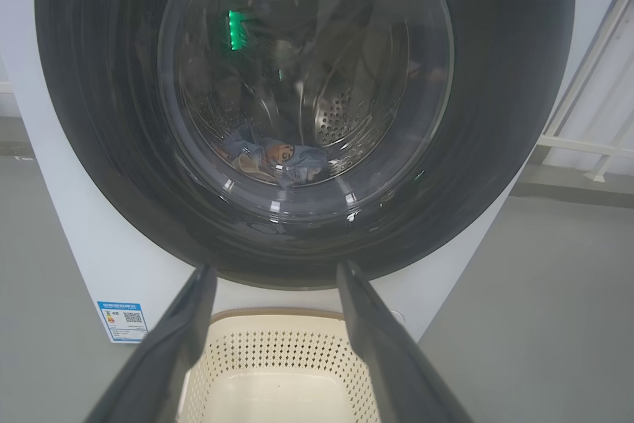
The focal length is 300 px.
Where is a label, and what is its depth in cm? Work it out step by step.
Position in the image: (121, 314)
Opposite edges: (104, 321), (145, 323)
Size in the image = √((145 - 104)² + (323 - 321)²) = 41 px
Real size ≈ 6.5 cm
Depth = focal length · real size / size in the image = 300 · 6.5 / 41 = 47.6 cm
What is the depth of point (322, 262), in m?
0.372
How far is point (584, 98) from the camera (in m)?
1.104
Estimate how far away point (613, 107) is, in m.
1.113
